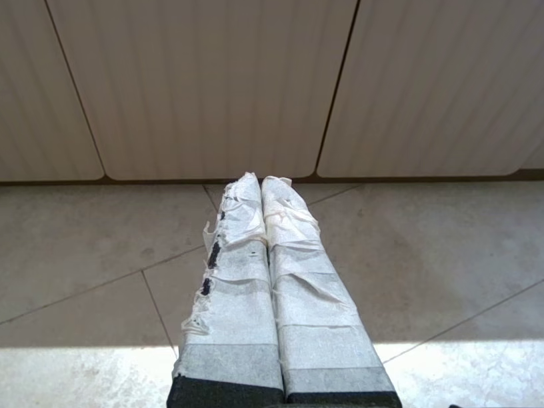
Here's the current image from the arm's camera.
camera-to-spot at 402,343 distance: 77.9cm
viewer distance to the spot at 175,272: 82.1cm
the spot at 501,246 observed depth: 92.5cm
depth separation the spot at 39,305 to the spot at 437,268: 12.8cm
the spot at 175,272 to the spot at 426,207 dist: 55.0cm
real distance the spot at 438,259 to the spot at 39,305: 77.3cm
